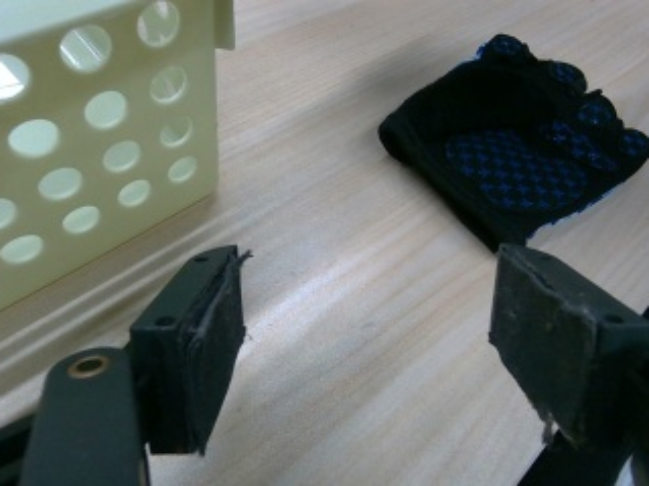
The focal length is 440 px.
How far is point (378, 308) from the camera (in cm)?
13.9
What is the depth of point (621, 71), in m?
0.239
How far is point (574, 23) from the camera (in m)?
0.260
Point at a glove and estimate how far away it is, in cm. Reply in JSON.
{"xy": [518, 142], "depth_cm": 18.0}
